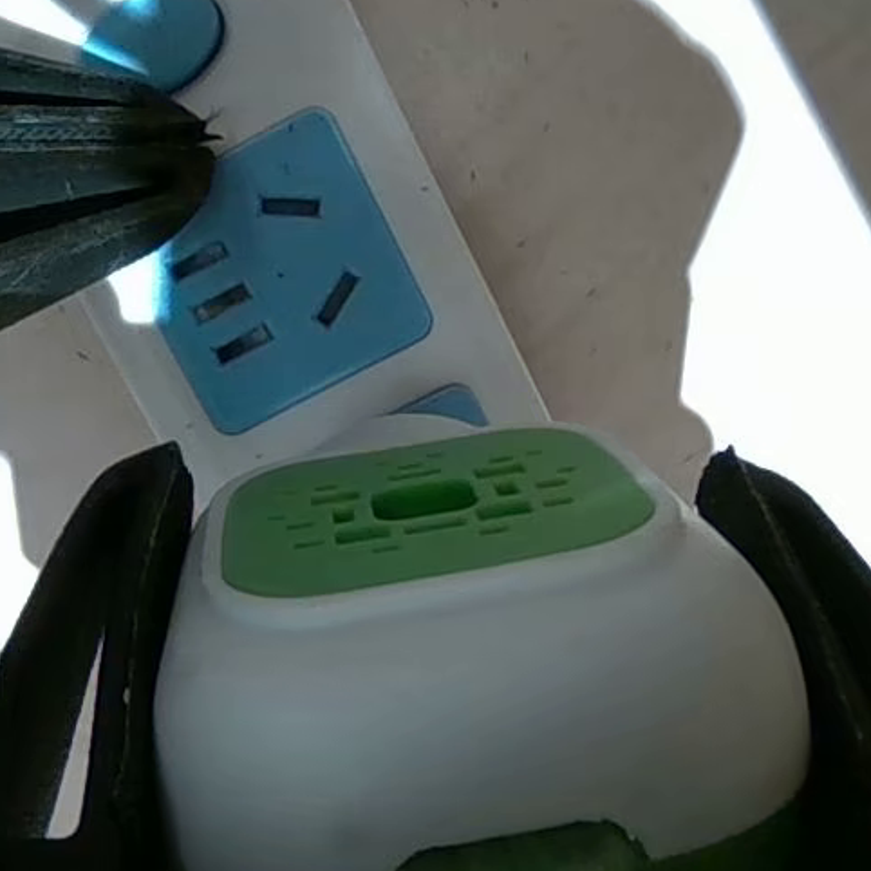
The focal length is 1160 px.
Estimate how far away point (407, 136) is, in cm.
21.0
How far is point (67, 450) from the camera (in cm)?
22.2
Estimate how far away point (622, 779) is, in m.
0.077
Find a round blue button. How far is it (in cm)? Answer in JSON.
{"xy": [158, 37], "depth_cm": 20.3}
